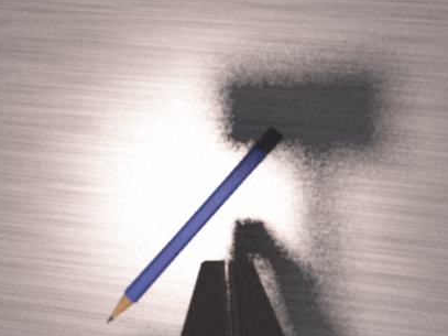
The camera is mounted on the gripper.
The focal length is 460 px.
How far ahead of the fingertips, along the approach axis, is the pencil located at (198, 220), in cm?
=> 5.9 centimeters
